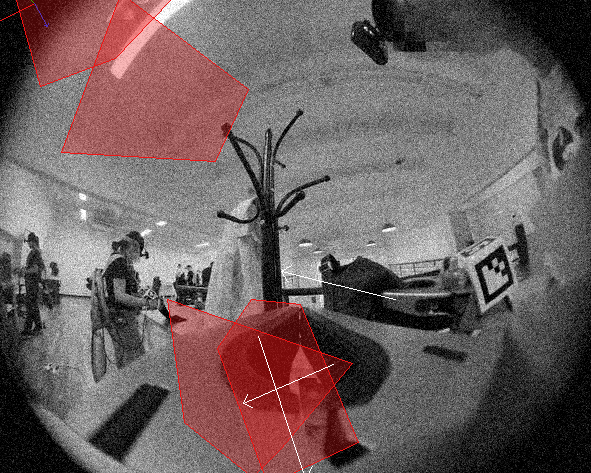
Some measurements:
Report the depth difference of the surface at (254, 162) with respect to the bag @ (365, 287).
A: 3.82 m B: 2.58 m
B
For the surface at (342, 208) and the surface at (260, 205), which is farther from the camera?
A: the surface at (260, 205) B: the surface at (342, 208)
B
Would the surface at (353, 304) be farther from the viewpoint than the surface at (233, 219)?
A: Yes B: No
B
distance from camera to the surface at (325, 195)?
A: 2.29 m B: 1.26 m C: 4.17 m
C
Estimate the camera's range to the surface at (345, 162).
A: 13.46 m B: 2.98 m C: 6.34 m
B
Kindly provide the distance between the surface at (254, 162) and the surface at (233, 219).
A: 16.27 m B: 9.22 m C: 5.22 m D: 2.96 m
D
